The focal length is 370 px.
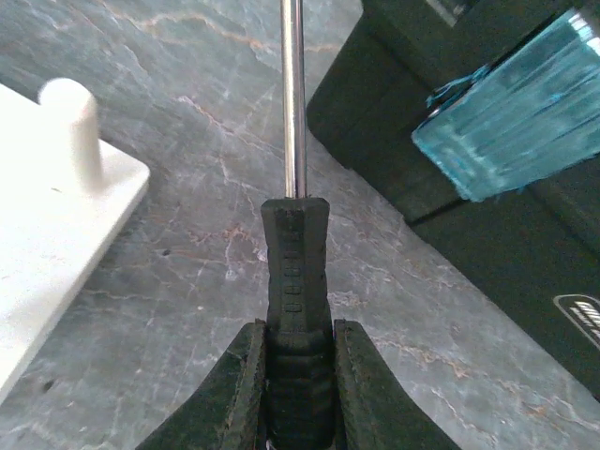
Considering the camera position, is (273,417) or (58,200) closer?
(273,417)

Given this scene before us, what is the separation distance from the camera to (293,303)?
0.275ft

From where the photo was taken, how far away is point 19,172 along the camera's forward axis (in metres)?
0.149

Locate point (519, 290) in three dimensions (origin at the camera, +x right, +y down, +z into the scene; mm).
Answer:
(132, 38, 224)

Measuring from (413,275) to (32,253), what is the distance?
19.7 centimetres

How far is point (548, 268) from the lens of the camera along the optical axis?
0.653ft

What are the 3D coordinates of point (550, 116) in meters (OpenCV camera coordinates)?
(0.095, -0.043, 0.140)

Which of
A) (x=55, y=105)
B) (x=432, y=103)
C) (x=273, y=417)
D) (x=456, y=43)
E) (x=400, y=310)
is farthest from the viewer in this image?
(x=400, y=310)

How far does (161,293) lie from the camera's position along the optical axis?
16.9 cm

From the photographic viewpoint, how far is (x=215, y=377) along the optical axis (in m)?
0.071

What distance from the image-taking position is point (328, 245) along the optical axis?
0.213 metres

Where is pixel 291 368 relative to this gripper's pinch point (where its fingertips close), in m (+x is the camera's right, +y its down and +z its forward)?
(-0.004, -0.002, -0.014)

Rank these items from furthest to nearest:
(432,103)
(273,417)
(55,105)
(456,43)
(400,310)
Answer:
(400,310), (432,103), (456,43), (55,105), (273,417)

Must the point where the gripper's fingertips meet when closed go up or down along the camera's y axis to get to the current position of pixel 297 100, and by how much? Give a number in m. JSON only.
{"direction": "up", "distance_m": 0.068}

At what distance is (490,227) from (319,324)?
0.515ft

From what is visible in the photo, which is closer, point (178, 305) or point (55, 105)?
point (55, 105)

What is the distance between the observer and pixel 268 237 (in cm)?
8.8

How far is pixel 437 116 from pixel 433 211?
73 mm

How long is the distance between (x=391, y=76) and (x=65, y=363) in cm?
19.0

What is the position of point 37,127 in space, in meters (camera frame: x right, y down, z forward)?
(-0.117, -0.044, 0.157)

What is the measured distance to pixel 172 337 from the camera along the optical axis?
16.5 cm

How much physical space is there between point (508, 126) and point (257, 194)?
127 millimetres

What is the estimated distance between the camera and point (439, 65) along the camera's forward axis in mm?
153

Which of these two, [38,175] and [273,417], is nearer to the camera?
[273,417]

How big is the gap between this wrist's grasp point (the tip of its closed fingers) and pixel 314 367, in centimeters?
1.5

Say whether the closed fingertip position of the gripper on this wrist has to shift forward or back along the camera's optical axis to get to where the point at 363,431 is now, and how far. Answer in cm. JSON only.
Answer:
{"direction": "back", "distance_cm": 3.8}

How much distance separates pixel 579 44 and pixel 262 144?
0.502 ft
